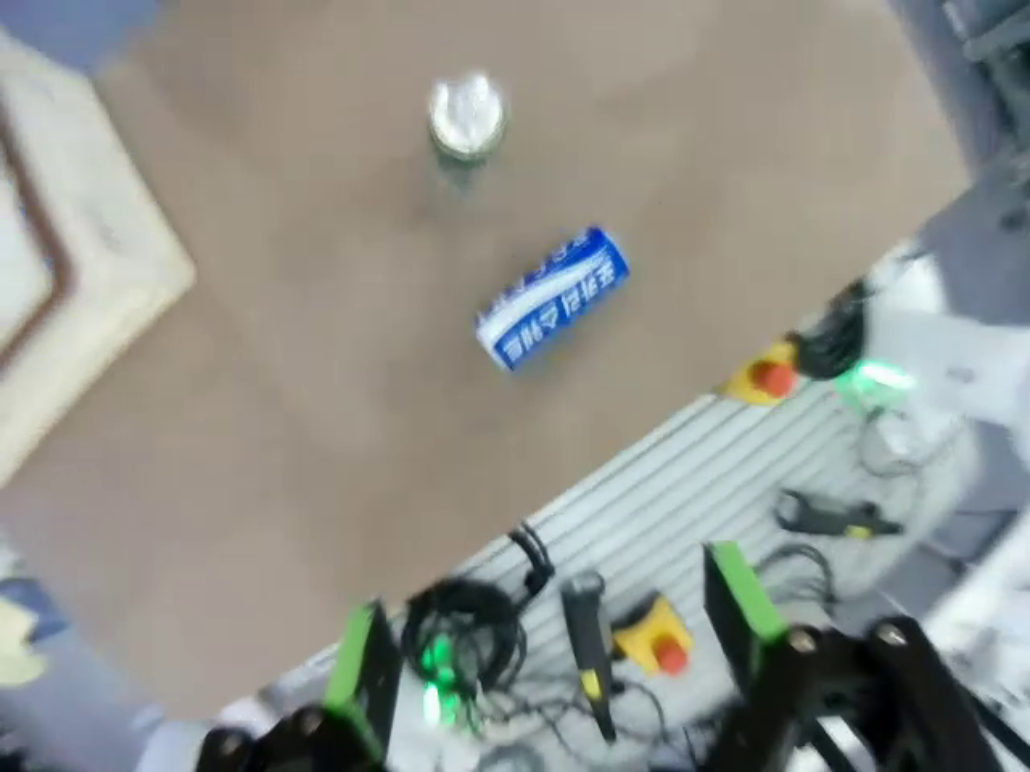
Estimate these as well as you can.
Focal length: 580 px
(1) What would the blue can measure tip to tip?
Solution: 13.5 cm
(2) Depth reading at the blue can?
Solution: 44.9 cm
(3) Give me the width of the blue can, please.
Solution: 5.2 cm
